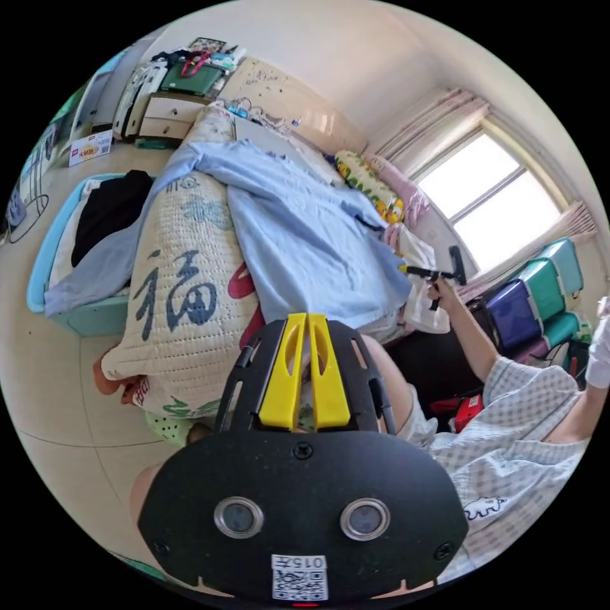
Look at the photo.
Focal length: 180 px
Find the depth of the surface at (328, 386).
Answer:
72 millimeters
distance from camera to the surface at (438, 178)?
Answer:
1474 millimeters
How much distance separates the camera from the surface at (413, 347)?
Answer:
1119 millimeters
I'd like the distance from the camera to the surface at (366, 204).
Answer:
755 millimeters
Say which is nearer to the lens: the surface at (267, 206) or the surface at (147, 332).
Answer:
the surface at (147, 332)
Depth reading at the surface at (170, 342)?
Answer:
135 millimeters
Estimate, in the real 3D scene, the distance from the surface at (147, 332) to the surface at (328, 386).
Answer:
171 millimeters
